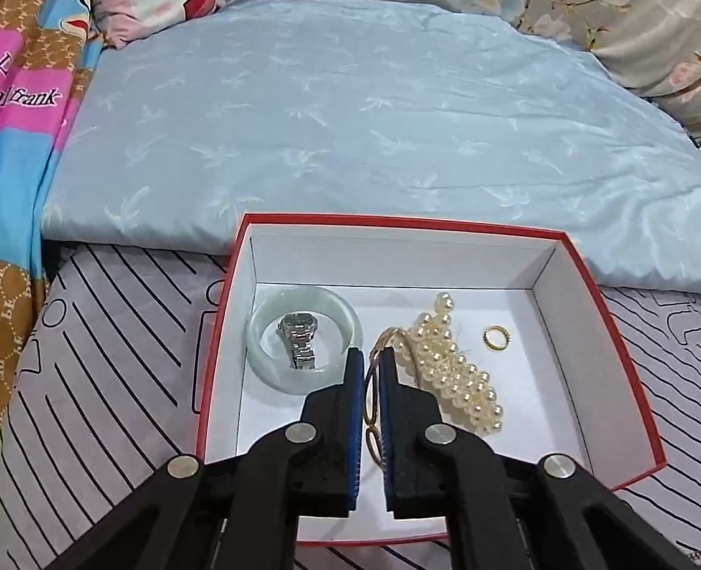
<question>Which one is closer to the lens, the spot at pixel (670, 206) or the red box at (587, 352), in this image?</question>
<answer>red box at (587, 352)</answer>
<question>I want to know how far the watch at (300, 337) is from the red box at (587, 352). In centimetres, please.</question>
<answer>18.9</answer>
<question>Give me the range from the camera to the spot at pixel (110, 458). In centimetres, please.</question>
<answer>17.6</answer>
